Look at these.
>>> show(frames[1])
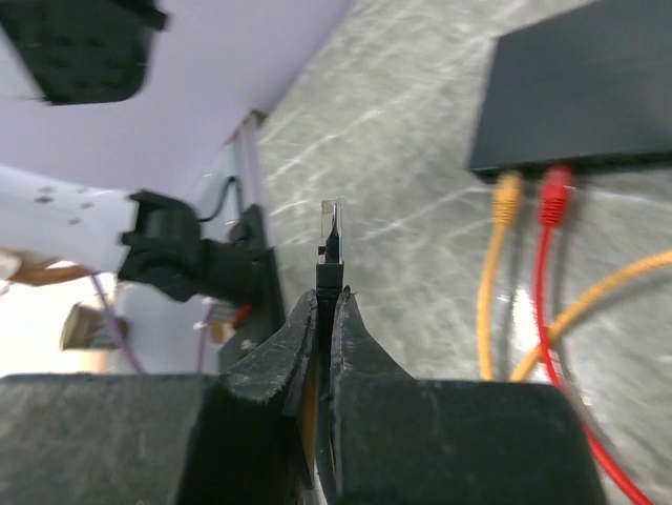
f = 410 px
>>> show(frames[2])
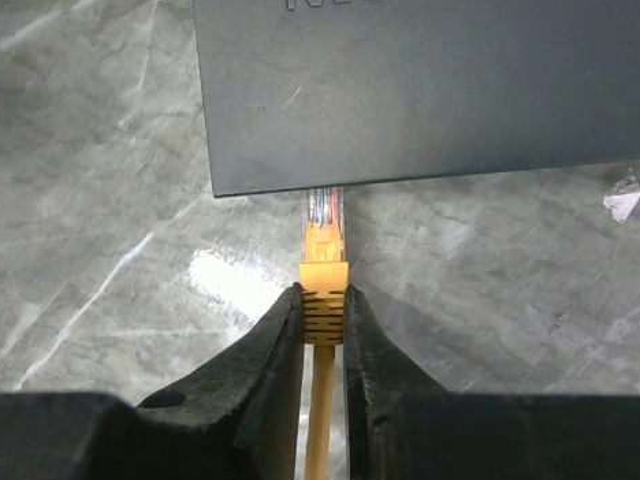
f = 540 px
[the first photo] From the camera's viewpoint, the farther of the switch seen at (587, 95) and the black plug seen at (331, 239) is the switch.
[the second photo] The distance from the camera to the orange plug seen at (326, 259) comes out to 14 cm.
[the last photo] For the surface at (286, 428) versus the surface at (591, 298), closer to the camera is the surface at (286, 428).
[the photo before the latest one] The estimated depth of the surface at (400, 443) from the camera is 3 cm.
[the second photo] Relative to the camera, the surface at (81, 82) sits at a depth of 17 cm.
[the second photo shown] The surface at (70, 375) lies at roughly 19 cm from the camera.
